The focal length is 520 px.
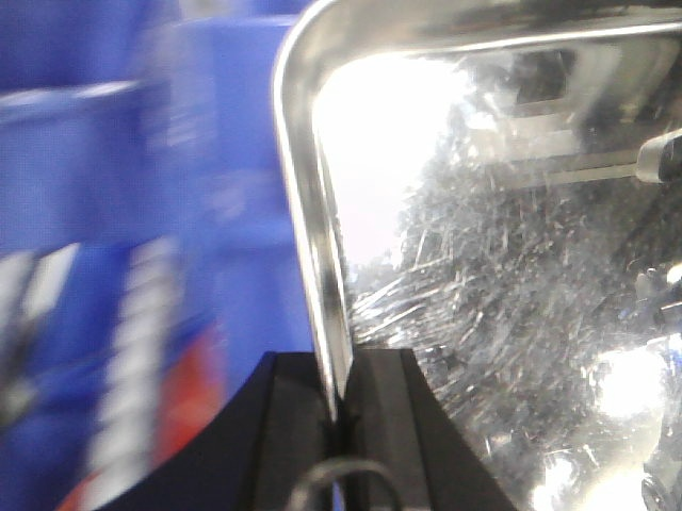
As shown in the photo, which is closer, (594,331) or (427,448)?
(427,448)

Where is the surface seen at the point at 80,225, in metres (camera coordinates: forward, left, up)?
(0.502, 0.232, 0.006)

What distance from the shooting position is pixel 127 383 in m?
0.410

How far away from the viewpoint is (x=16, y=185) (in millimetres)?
490

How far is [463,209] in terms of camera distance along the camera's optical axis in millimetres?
164

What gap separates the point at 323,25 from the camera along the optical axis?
143 millimetres

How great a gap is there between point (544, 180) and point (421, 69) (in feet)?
0.173

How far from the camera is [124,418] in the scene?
0.384 m

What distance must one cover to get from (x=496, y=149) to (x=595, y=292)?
5.4 cm

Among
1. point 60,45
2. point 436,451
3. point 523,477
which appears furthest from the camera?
point 60,45

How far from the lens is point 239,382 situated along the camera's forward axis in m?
0.404

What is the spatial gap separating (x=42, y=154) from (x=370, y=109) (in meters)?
0.440

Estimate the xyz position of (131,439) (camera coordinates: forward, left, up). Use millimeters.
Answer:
(373, 137, -146)

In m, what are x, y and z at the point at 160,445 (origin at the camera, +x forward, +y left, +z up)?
(0.385, 0.120, -0.155)

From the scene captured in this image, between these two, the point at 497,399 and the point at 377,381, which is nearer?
the point at 377,381

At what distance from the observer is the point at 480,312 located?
15.8 centimetres

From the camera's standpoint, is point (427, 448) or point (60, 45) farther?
point (60, 45)

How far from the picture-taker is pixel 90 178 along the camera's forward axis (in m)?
0.499

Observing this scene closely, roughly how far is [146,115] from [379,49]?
1.476 feet

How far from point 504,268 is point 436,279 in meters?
0.022

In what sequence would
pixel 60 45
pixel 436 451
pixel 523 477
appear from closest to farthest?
pixel 436 451 → pixel 523 477 → pixel 60 45

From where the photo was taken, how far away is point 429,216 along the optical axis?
0.161m

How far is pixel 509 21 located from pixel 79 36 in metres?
0.530
